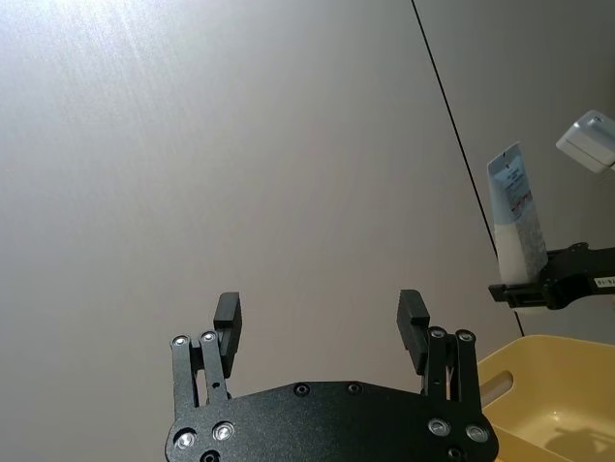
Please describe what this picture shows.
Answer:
An open black gripper is seen in front of a plain grey surface, with a yellow plastic container at the lower right and another black gripper holding a white and light blue package above it.
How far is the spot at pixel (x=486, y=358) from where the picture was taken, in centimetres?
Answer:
About 54.3 centimetres.
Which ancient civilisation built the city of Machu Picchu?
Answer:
The Inca civilisation
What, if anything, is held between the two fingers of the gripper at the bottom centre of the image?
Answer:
The gripper at the bottom centre is open and is not holding anything.
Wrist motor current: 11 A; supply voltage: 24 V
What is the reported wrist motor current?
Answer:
11 A
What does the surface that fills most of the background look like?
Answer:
A plain, smooth grey surface
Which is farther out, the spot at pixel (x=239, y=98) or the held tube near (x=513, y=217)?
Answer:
The spot at pixel (x=239, y=98).
